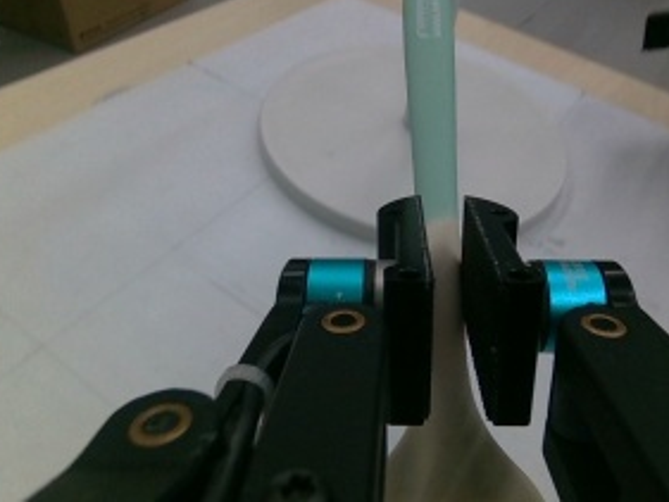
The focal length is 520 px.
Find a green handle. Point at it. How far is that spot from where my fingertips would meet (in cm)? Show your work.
Where the fingertips would meet: pixel (437, 250), depth: about 11.4 cm
Green handle: pixel (429, 15), depth: about 13.4 cm
Forward = object depth - fingertip depth = 13.4 - 11.4 = 2.0 cm
Right of the fingertips: about 0.0 cm
Down from the fingertips: about -6.0 cm
Straight-line distance = sqrt(forward^2 + right^2 + down^2) = sqrt(2.0^2 + 0.0^2 + (-6.0)^2) = 6.3 cm
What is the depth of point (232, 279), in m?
0.257
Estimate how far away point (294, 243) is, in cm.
27.8
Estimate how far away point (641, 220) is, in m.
0.334
